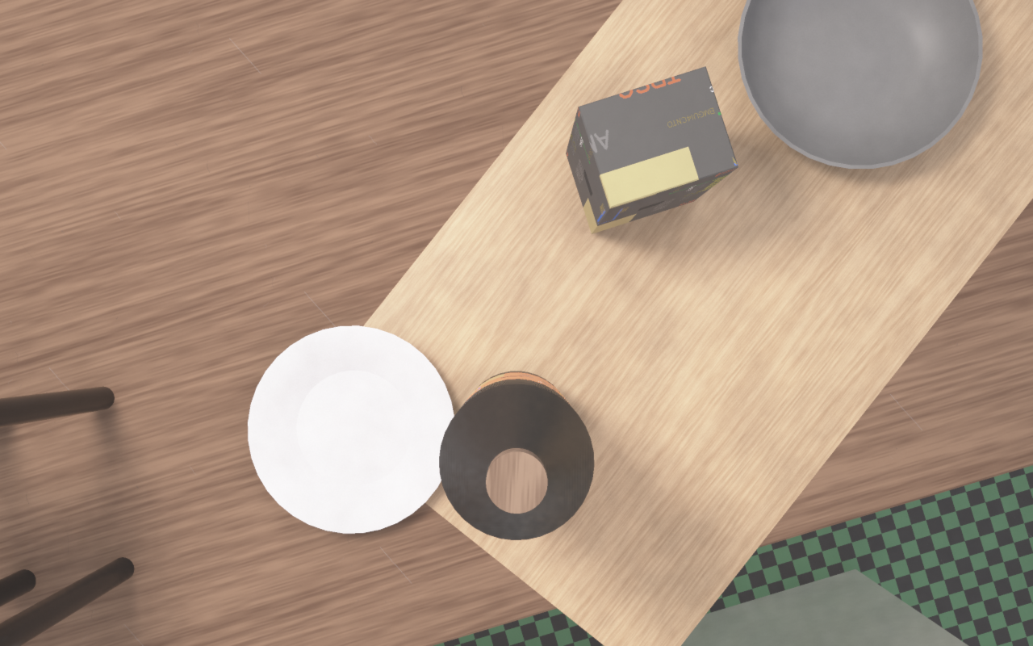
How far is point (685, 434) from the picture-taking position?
78.8 cm

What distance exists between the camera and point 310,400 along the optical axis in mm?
785

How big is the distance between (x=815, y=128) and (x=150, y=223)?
0.538 meters

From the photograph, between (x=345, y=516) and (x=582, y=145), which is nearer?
(x=582, y=145)

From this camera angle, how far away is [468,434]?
533mm

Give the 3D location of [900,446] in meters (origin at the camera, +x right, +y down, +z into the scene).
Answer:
(0.308, 0.099, 0.789)

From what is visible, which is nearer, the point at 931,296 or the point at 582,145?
the point at 582,145

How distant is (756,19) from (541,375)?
32.7 centimetres

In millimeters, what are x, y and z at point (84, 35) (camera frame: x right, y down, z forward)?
(-349, -232, 794)

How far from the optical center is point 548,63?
0.794m

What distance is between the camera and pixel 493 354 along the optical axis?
789 mm

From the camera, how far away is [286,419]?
0.781 meters

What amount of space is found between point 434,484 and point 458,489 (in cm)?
23.9

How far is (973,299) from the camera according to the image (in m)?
0.791

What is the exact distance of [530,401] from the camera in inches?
21.31

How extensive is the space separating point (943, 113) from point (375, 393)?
1.624 ft
